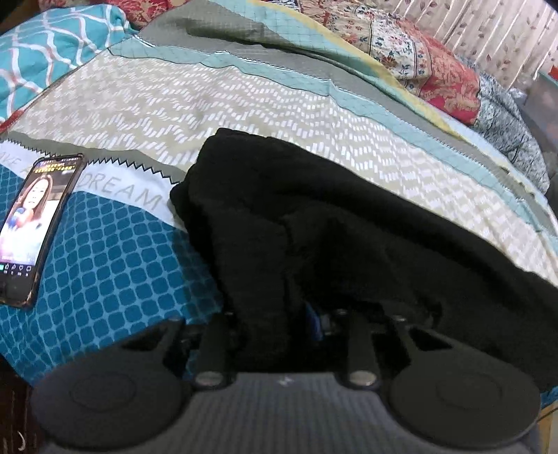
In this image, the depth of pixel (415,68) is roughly 49.7 cm.
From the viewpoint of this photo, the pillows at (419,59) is 48.7 cm away.
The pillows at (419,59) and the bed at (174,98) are 60.3 cm apart.
